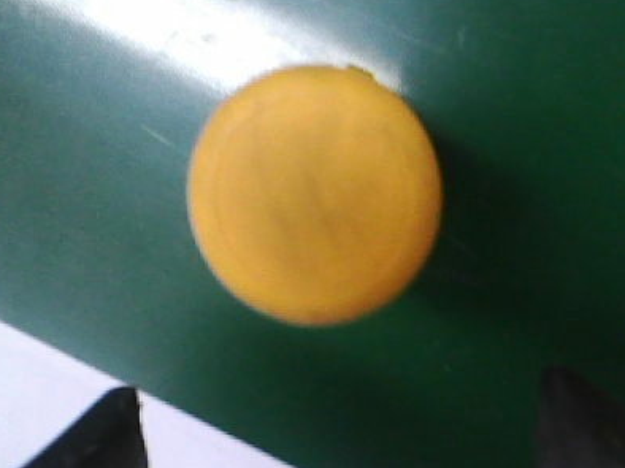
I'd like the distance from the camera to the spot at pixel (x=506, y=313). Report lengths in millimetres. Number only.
188
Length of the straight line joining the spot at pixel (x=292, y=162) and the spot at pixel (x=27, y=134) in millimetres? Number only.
94
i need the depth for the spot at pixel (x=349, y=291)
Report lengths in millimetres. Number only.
128
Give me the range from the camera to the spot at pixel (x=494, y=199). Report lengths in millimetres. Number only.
185
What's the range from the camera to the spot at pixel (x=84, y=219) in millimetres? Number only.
193
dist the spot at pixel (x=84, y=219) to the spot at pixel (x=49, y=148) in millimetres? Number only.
19
